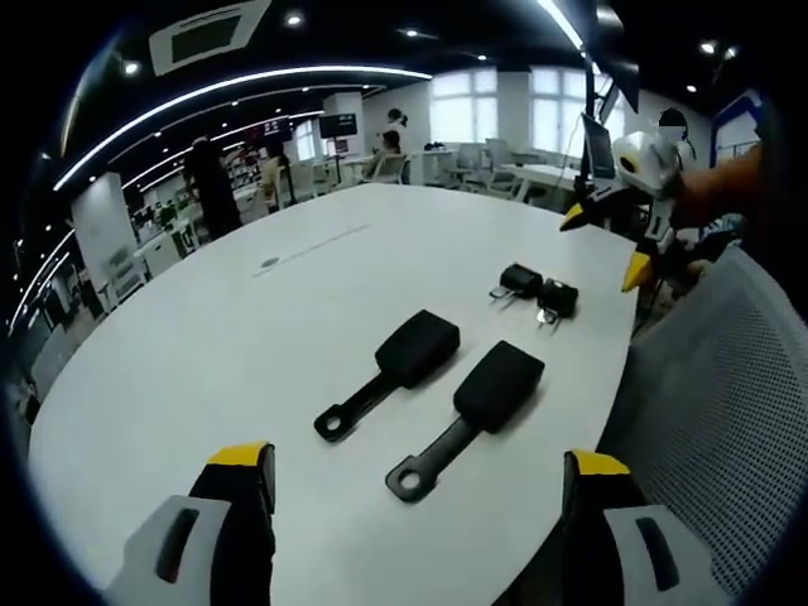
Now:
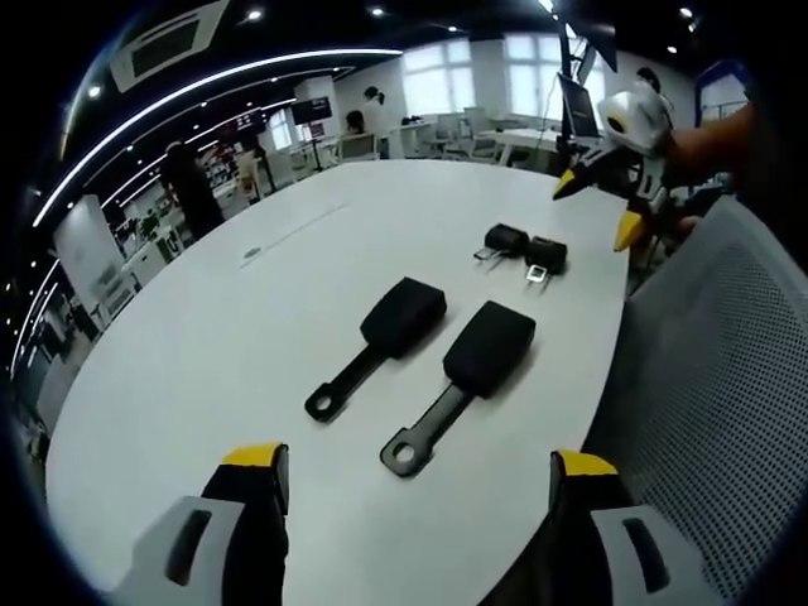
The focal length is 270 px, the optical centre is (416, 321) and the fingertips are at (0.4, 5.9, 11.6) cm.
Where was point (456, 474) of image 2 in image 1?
[460, 503]
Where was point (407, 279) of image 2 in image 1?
[424, 312]
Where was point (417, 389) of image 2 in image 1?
[426, 419]
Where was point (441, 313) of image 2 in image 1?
[454, 348]
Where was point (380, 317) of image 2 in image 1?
[395, 346]
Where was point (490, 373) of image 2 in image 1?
[497, 409]
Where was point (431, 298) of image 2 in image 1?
[446, 332]
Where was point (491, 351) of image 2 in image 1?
[501, 389]
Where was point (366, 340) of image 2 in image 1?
[380, 367]
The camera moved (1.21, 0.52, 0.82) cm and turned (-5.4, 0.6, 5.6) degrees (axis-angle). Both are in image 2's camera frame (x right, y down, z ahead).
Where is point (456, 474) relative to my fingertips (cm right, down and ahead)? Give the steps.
In image 1: (460, 503)
Lens distortion: too large to triangulate
Depth by eye ≈ 16.3 cm
Right of the camera ≈ 2.8 cm
Down from the camera ≈ 10.5 cm
From the fingertips = (right, down, depth) - fingertips = (2.8, 10.5, 16.3) - (0.4, 5.9, 11.6) = (2.4, 4.6, 4.7) cm
If I closed now, would that point be between the fingertips? no
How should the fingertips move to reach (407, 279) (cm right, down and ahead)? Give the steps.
In image 1: (424, 312)
Lens distortion: small
Without the rotation = (424, 312) rotated by (5.4, -0.6, -5.6) degrees = (419, 286)
Shift in x = 419 - 407 = 12 px
Pixels from centre = 419 - 416 = 3 px
Depth = (focal length × move right - pixels from centre × move ahead) / shift = (270 × 1.21 - 3 × 0.82) / 12 = (326.7 - 2.46) / 12 = 324.24 / 12 = 27.0 cm
Right of the camera = (x - centre x) × depth / focal length = (407 - 416) × 27.0 / 270 = -0.9 cm
Down from the camera = (y - centre y) × depth / focal length = (279 - 321) × 27.0 / 270 = -4.2 cm
From the fingertips = (right, down, depth) - fingertips = (-0.9, -4.2, 27.0) - (0.4, 5.9, 11.6) = (-1.3, -10.1, 15.4) cm
If I closed now, would that point be between the fingertips? no
